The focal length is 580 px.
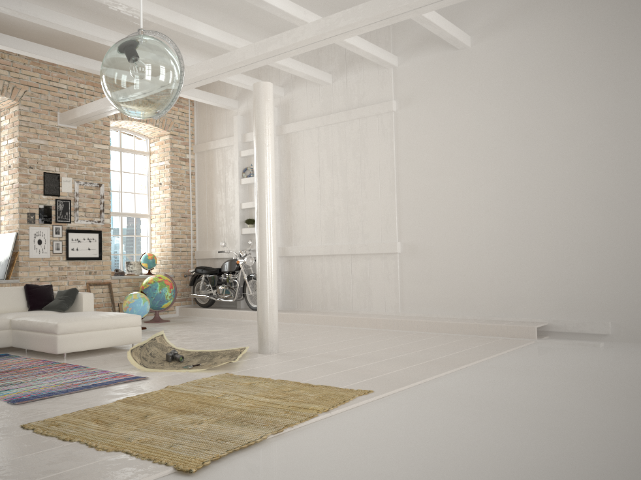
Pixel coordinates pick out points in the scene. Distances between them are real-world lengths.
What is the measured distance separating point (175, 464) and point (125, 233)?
912cm

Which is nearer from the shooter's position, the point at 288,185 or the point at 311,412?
the point at 311,412

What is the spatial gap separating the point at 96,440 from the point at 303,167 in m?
7.68

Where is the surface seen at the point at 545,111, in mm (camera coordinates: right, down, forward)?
(2954, -1704, 8176)

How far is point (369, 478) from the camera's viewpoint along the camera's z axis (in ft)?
9.29

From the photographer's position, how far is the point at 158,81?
10.8ft

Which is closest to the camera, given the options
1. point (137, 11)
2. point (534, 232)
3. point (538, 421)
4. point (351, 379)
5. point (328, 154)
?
point (538, 421)

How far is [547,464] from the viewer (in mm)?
3088

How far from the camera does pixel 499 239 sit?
27.8 ft

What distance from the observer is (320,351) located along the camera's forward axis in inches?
264

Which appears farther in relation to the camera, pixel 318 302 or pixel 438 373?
pixel 318 302

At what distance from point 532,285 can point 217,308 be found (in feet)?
18.3

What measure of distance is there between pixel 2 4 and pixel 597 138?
7452 millimetres

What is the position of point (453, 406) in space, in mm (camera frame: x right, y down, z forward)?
(927, 1178, 4272)

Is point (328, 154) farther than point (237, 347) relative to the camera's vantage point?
Yes

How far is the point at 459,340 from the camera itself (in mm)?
7640

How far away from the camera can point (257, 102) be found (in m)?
6.64

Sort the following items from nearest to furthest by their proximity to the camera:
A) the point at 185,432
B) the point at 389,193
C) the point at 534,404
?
1. the point at 185,432
2. the point at 534,404
3. the point at 389,193

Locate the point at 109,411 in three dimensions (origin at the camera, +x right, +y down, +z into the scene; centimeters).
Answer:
(-146, 120, 391)

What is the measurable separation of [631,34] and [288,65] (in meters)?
4.52

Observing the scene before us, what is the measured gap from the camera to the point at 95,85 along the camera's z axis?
398 inches

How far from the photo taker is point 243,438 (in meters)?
3.33

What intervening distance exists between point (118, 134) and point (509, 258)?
7598 millimetres
